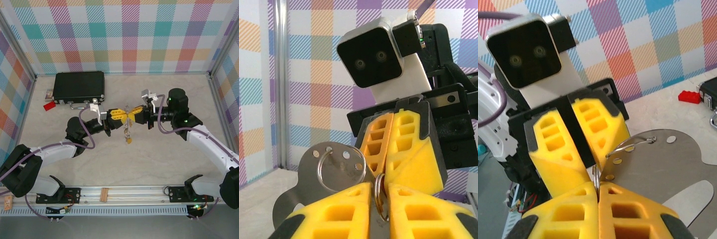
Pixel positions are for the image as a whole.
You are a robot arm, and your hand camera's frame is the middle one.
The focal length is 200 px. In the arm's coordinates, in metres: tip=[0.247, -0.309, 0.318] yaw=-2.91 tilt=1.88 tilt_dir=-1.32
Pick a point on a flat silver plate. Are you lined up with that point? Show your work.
Flat silver plate: pixel (300, 187)
Where the gripper would land, going straight down: (379, 194)
Gap right in the picture ≈ -0.043 m
Gap up in the picture ≈ 0.016 m
Picture right, in the arm's axes = (cos(yaw), sin(yaw)) = (cos(-2.91), sin(-2.91)) = (-0.973, -0.230)
Picture up, in the arm's axes = (-sin(yaw), cos(yaw)) = (0.230, -0.973)
Move = gap right · picture right + gap up · picture up = -0.043 · (-0.973, -0.230) + 0.016 · (0.230, -0.973) = (0.046, -0.006) m
Target = tip + move = (0.247, -0.309) + (0.046, -0.006) = (0.293, -0.315) m
Length of the move = √(0.046² + (-0.006)²) = 0.046 m
Lined up (within 0.02 m)? 0.046 ≥ 0.02, so no
